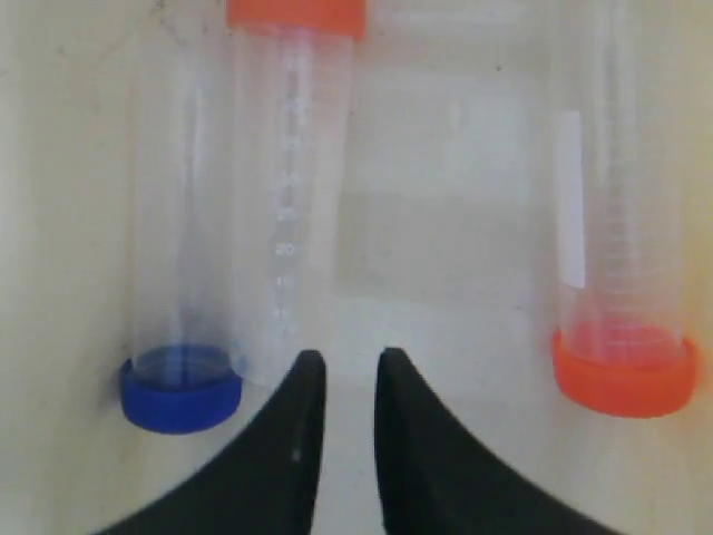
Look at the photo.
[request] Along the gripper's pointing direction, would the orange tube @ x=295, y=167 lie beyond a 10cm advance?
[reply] No
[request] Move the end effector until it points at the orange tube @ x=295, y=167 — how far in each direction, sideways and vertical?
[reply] Move the gripper 1.6cm to the left and 3.6cm up.
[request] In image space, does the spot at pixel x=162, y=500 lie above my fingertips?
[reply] No.
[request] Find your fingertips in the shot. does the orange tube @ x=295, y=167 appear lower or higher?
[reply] The orange tube @ x=295, y=167 is higher in the shot.
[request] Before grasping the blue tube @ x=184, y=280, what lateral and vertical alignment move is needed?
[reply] That's 5.3cm to the left and 0.1cm up.
